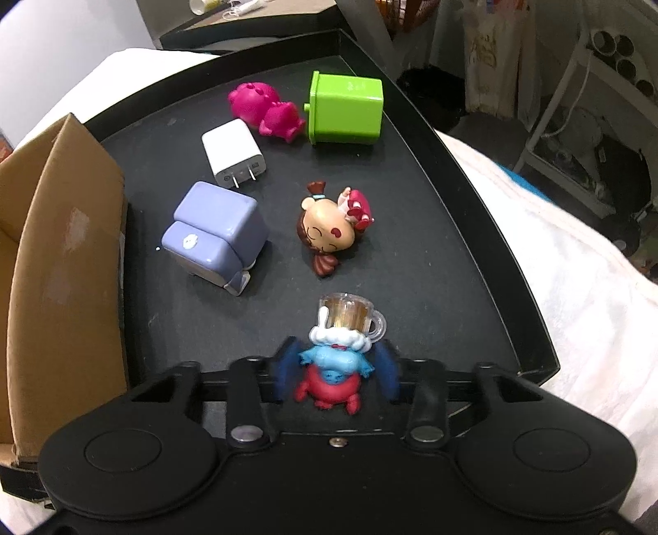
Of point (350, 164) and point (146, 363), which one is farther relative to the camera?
point (350, 164)

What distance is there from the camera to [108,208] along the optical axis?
0.149m

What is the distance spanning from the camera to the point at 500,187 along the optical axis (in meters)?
0.203

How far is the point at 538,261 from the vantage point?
7.06 inches

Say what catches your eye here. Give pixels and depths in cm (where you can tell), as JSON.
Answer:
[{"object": "girl doll", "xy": [333, 224], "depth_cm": 16.3}, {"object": "lilac plug block", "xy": [216, 230], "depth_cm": 14.8}, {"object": "white charger", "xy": [232, 154], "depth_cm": 20.0}, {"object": "small blue-and-red figurine", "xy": [329, 362], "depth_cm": 12.6}, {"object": "cardboard box", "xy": [62, 247]}, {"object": "pink toy", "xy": [263, 107], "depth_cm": 20.6}]

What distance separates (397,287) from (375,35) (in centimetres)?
45.8

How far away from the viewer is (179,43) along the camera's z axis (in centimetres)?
40.0

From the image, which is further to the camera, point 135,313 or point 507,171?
point 507,171

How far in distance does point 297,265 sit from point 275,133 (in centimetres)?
11.1

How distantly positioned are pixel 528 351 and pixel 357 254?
0.408 ft

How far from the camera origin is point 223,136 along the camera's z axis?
0.207 metres

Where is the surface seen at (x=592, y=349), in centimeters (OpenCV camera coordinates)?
(17.8, 5.3, 15.4)

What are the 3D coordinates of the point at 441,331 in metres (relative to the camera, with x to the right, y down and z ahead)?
(0.061, 0.034, 0.171)

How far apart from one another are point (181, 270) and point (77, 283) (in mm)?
81

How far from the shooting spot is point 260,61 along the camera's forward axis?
26.0 cm

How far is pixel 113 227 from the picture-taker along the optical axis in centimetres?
15.1

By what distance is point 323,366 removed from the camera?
0.417ft

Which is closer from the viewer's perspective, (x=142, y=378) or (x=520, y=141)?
(x=142, y=378)
